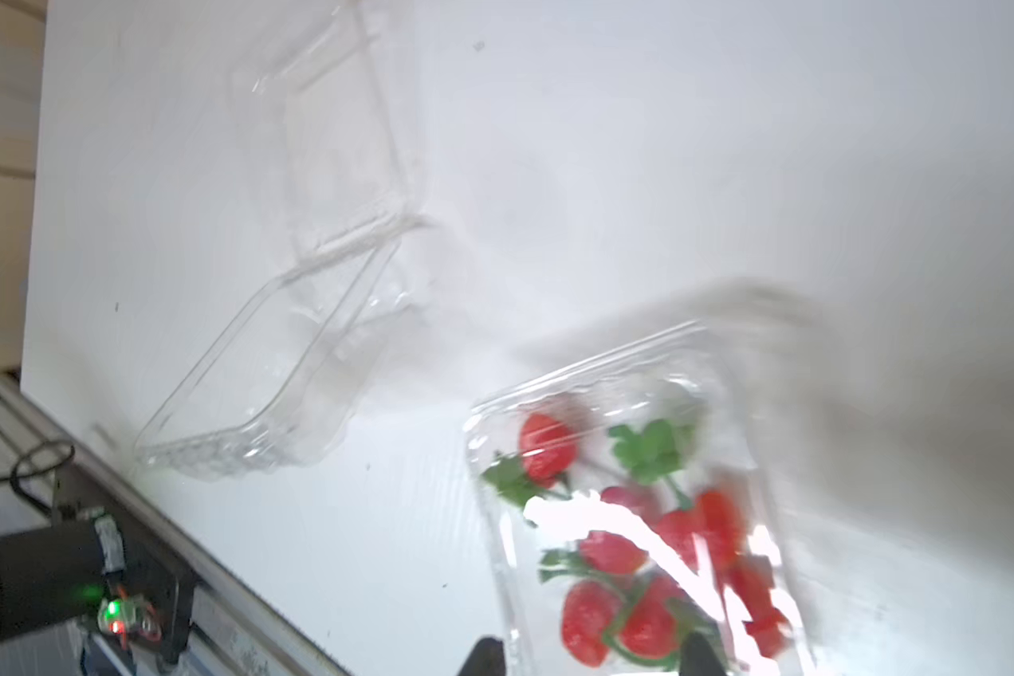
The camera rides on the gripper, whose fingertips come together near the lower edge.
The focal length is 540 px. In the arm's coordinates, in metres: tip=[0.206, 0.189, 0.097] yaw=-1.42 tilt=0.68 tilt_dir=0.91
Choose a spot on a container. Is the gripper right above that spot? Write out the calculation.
Container: pixel (634, 536)
Going straight down, the gripper lands at: (712, 536)
Offset right in the picture ~ -0.027 m
Offset up in the picture ~ -0.004 m
Picture right, in the arm's axes = (cos(yaw), sin(yaw)) = (cos(-1.42), sin(-1.42)) = (0.150, -0.989)
Picture up, in the arm's axes = (-sin(yaw), cos(yaw)) = (0.989, 0.150)
Move = offset right * picture right + offset up * picture up = -0.027 * (0.150, -0.989) + (-0.004) * (0.989, 0.150) = (-0.008, 0.026) m
Goal = tip + move = (0.206, 0.189) + (-0.008, 0.026) = (0.198, 0.215) m
Length of the move = sqrt((-0.008)**2 + 0.026**2) = 0.027 m
Lined up (within 0.02 m)? 0.027 >= 0.02, so no
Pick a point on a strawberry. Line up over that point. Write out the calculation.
Strawberry: pixel (591, 606)
Going straight down, the gripper lands at: (712, 536)
Offset right in the picture ~ -0.044 m
Offset up in the picture ~ -0.030 m
Picture right, in the arm's axes = (cos(yaw), sin(yaw)) = (cos(-1.42), sin(-1.42)) = (0.150, -0.989)
Picture up, in the arm's axes = (-sin(yaw), cos(yaw)) = (0.989, 0.150)
Move = offset right * picture right + offset up * picture up = -0.044 * (0.150, -0.989) + (-0.030) * (0.989, 0.150) = (-0.036, 0.039) m
Goal = tip + move = (0.206, 0.189) + (-0.036, 0.039) = (0.170, 0.228) m
Length of the move = sqrt((-0.036)**2 + 0.039**2) = 0.053 m
Already lined up (within 0.02 m)? 0.053 >= 0.02, so no
